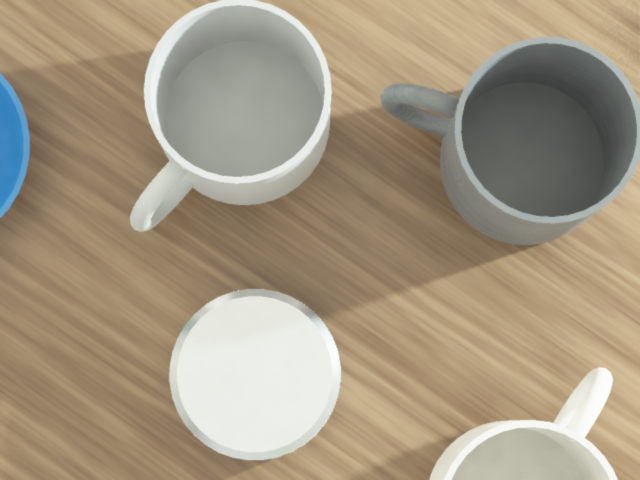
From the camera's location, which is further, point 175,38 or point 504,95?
point 504,95

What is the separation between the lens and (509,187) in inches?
34.91

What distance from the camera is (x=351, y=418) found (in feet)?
2.88

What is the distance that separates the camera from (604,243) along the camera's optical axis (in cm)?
88.8

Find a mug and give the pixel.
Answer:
[234, 107]

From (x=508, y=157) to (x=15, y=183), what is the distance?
0.25 metres

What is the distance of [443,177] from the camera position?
882mm

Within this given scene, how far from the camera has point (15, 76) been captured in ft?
2.94

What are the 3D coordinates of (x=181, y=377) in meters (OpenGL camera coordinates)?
(-0.068, -0.068, -0.845)

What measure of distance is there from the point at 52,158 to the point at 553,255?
0.872 ft

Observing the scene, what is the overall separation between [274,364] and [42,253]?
0.457 ft

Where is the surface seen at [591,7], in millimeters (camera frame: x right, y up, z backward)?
(143, 123, -901)

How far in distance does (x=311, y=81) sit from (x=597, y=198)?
6.29 inches

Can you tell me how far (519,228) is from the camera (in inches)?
32.44

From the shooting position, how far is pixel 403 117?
0.86 m

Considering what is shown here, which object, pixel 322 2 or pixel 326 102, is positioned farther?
pixel 322 2

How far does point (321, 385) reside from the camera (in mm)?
845
